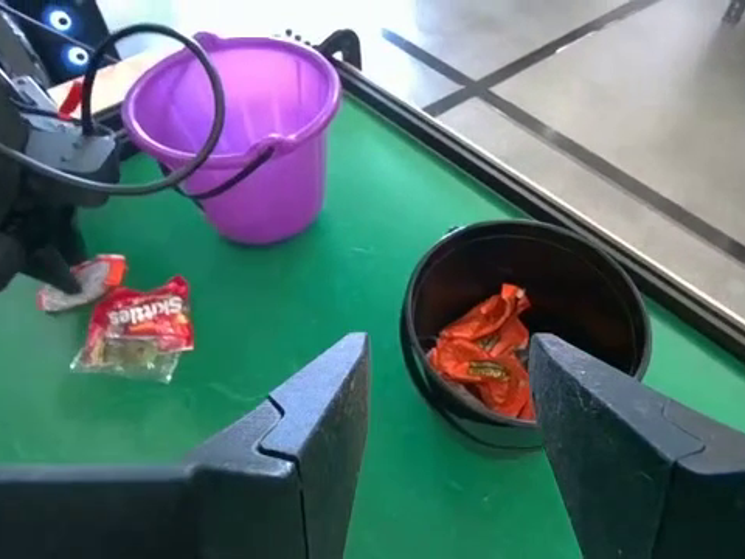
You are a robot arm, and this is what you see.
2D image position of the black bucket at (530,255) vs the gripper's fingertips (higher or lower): Higher
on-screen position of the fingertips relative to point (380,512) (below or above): Above
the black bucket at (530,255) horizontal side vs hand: Right
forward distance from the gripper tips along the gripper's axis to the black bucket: 0.249 m
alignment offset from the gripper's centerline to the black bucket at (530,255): Right 0.072 m / down 0.058 m
